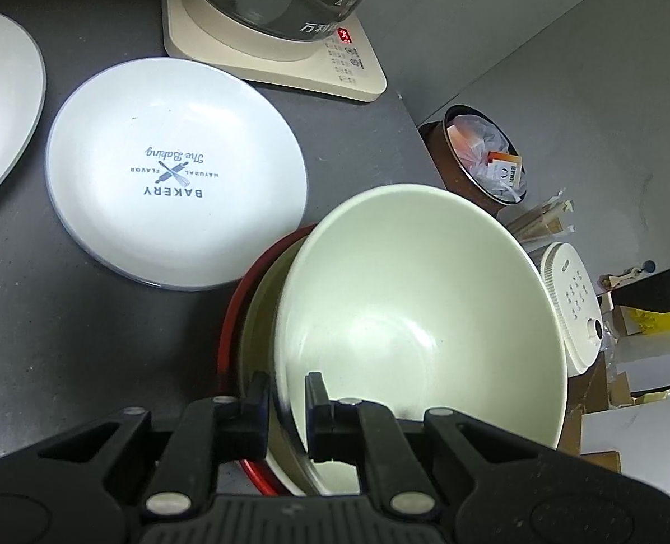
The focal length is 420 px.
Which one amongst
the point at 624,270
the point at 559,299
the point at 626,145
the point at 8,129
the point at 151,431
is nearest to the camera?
the point at 151,431

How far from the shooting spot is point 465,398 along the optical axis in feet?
0.68

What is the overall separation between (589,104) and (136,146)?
0.85 metres

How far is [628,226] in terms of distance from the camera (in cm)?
71.2

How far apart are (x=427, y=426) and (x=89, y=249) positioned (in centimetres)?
18.4

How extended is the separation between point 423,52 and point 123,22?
1.913ft

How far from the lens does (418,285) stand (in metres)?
0.21

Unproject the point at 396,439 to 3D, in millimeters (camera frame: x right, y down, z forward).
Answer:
(13, 35, 82)

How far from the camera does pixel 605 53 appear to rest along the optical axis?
2.095 feet

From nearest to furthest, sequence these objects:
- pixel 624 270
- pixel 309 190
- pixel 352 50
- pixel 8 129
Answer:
pixel 8 129 → pixel 309 190 → pixel 352 50 → pixel 624 270

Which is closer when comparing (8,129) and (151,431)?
(151,431)

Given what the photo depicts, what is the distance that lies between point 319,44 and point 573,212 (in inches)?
28.12

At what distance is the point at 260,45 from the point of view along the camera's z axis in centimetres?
29.5

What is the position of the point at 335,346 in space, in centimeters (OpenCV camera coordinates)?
(0.1, 3.6, 20.1)

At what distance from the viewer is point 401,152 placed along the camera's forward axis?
0.41 m

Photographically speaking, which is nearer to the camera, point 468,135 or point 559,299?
point 559,299

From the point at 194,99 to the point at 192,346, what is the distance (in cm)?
17.3

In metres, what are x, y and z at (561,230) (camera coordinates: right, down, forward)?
(0.432, -0.079, 0.717)

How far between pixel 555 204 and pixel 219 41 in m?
0.66

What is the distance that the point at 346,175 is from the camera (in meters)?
0.35

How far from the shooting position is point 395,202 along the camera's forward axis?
0.577 ft

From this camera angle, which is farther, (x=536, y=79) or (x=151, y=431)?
(x=536, y=79)

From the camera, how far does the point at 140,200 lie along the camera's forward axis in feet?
0.79
